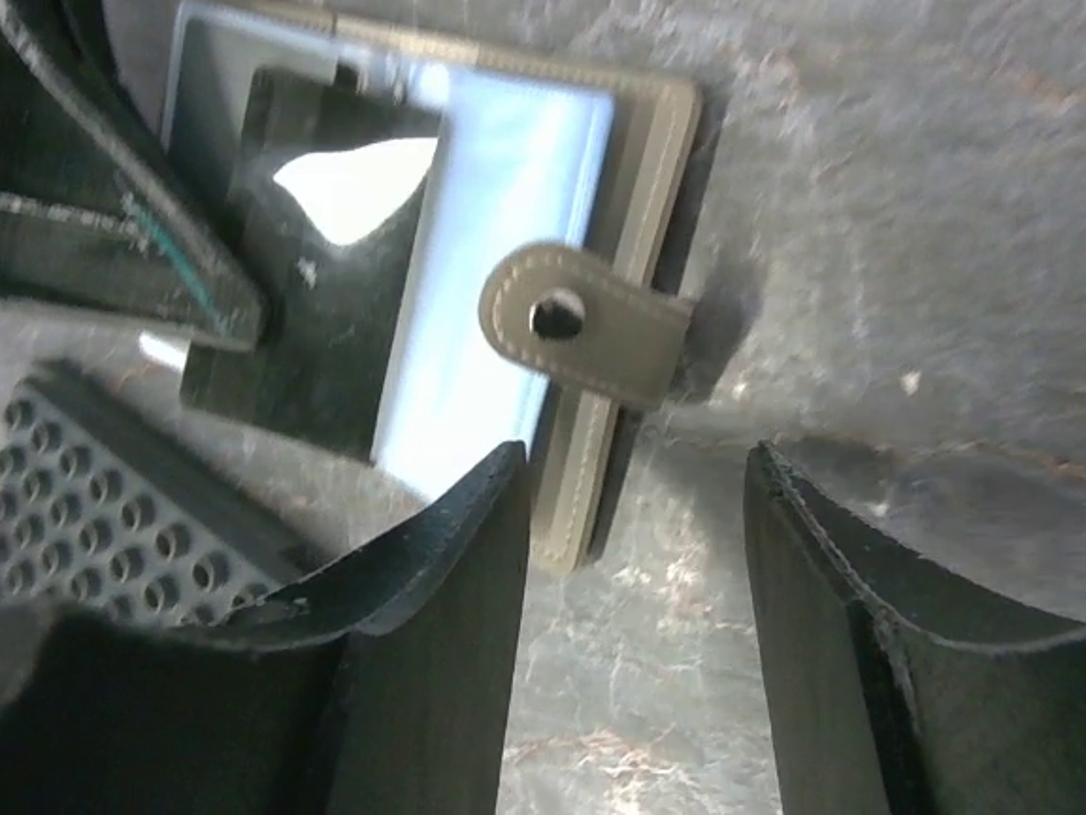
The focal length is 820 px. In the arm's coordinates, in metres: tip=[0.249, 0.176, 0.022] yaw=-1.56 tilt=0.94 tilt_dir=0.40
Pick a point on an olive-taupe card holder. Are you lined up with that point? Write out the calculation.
Olive-taupe card holder: pixel (606, 366)
Going straight down, the gripper lands at: (679, 444)
Offset right in the picture ≈ -0.002 m
Offset up in the picture ≈ 0.017 m
Picture right, in the arm's axes = (cos(yaw), sin(yaw)) = (cos(-1.56), sin(-1.56)) = (0.011, -1.000)
Picture up, in the arm's axes = (-sin(yaw), cos(yaw)) = (1.000, 0.011)
Move = offset right · picture right + offset up · picture up = -0.002 · (0.011, -1.000) + 0.017 · (1.000, 0.011) = (0.017, 0.002) m
Goal = tip + move = (0.249, 0.176) + (0.017, 0.002) = (0.266, 0.178) m
Length of the move = √(0.017² + 0.002²) = 0.017 m
Lined up (within 0.02 m)? 0.017 < 0.02, so yes
